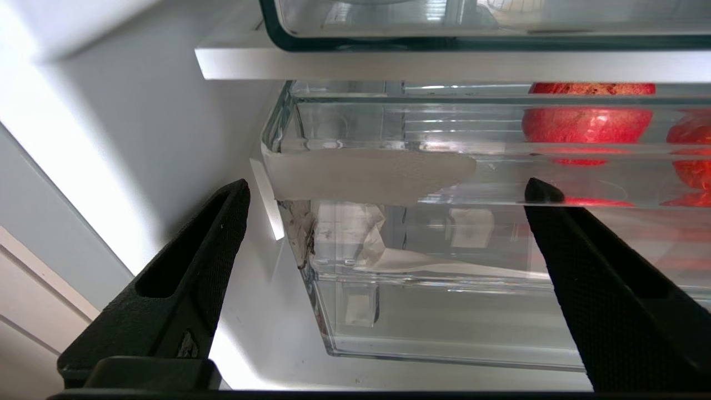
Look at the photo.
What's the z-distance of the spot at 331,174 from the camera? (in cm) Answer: 10.3 cm.
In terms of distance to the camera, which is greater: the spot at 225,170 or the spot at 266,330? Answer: The spot at 266,330.
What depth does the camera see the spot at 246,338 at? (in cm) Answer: 14.4 cm.
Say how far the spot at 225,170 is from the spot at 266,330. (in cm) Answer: 7.9 cm.
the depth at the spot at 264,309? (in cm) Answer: 15.3 cm.
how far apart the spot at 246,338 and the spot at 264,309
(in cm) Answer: 1.4 cm.
